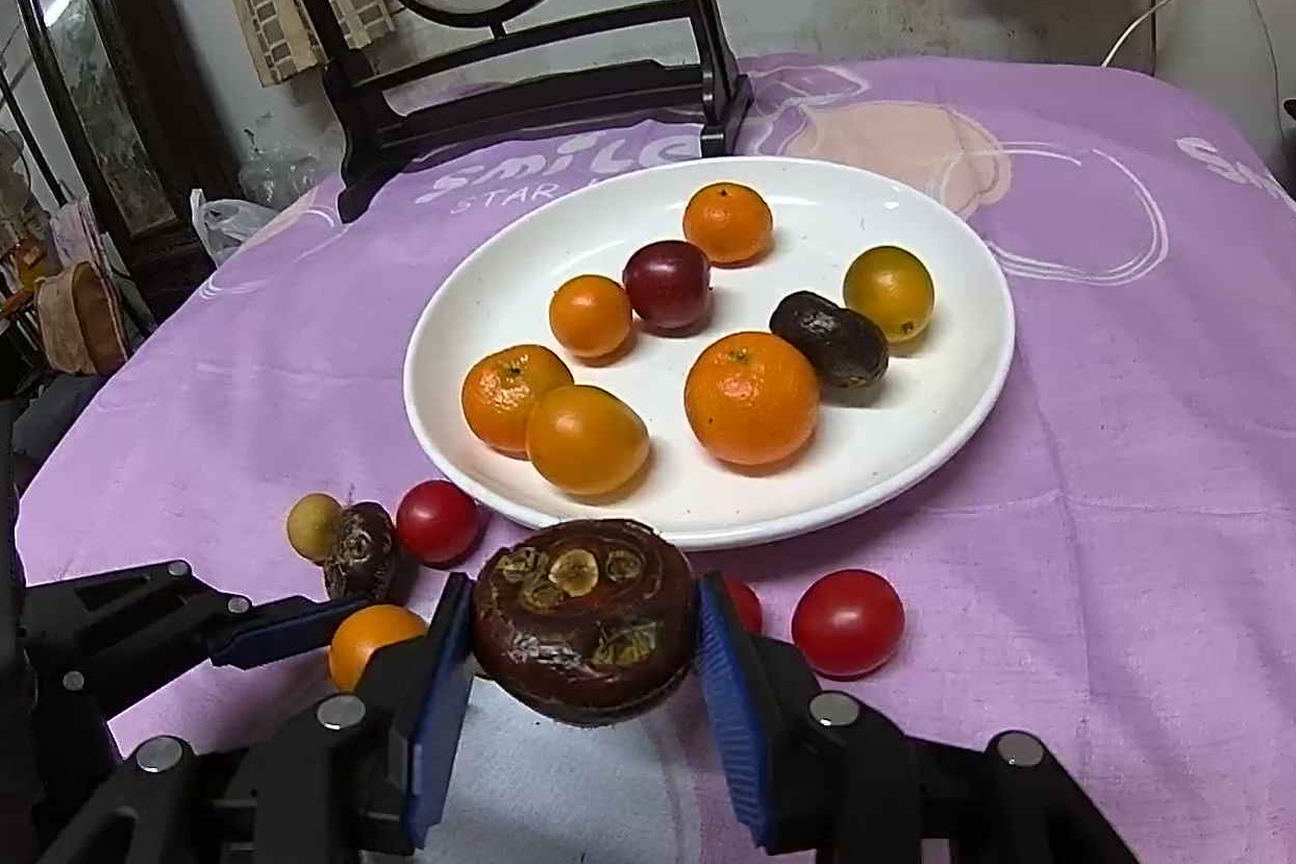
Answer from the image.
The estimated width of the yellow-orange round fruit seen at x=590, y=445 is 1.6 inches.
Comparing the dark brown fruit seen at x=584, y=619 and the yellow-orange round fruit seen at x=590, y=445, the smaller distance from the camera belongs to the dark brown fruit.
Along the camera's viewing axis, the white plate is 8.4 inches out.
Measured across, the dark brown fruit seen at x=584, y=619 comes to 1.5 inches.
